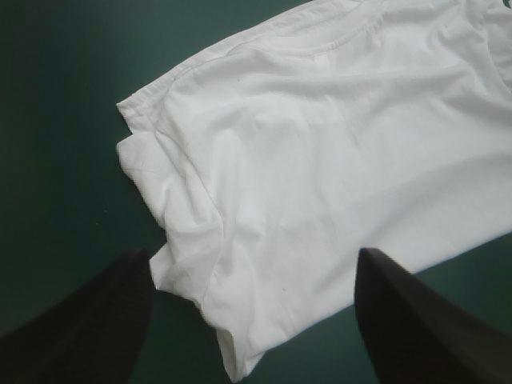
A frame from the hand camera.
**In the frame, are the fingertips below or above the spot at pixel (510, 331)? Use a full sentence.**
The fingertips appear above the spot at pixel (510, 331) in the frame.

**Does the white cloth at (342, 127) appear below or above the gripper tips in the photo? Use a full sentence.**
The white cloth at (342, 127) appears above the gripper tips in the photo.

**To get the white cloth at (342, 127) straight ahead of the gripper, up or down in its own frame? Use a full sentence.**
In the tool frame, pointing straight at the white cloth at (342, 127) requires the gripper to move down.

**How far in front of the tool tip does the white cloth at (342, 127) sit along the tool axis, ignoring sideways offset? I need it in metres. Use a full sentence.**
The axial distance from the jaws to the white cloth at (342, 127) is 0.291m.

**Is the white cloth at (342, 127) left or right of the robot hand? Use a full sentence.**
To line up with the white cloth at (342, 127), the gripper must shift right.

